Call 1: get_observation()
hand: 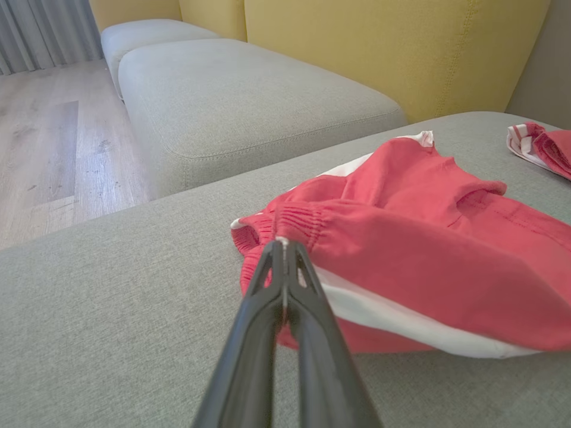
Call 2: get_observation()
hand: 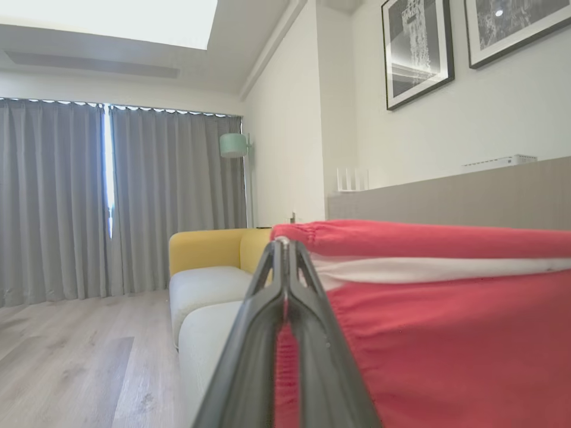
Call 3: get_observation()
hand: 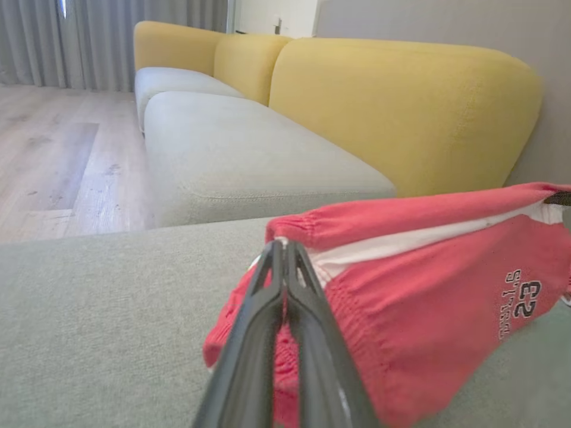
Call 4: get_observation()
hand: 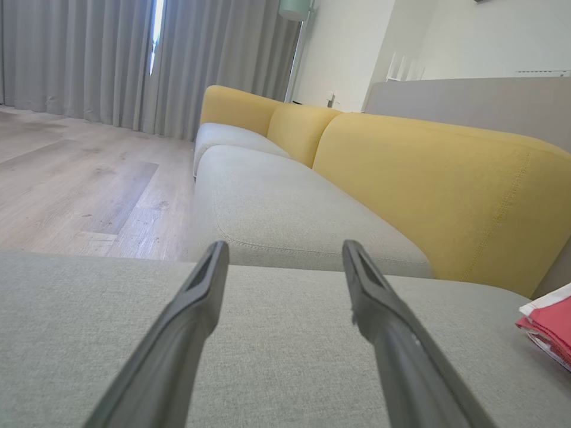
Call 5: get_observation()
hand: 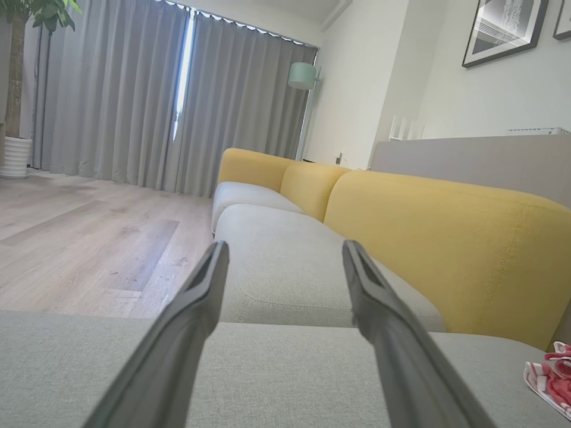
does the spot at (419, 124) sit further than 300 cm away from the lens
no
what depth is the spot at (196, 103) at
338.3 cm
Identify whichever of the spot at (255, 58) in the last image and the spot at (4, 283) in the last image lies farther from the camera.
the spot at (255, 58) in the last image
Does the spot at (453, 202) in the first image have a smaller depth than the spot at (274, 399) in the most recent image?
yes
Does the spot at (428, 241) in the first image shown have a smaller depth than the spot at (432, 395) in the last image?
no
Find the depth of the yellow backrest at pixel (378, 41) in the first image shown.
74.2 cm
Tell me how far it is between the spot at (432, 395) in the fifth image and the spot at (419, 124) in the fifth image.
212.6 cm
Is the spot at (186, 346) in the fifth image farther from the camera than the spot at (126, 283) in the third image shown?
no
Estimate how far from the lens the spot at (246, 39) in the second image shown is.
259.8 cm
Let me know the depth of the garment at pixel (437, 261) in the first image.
12.6 cm
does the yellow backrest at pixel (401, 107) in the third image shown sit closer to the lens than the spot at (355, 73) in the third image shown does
yes
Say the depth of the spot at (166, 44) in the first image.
120.0 cm
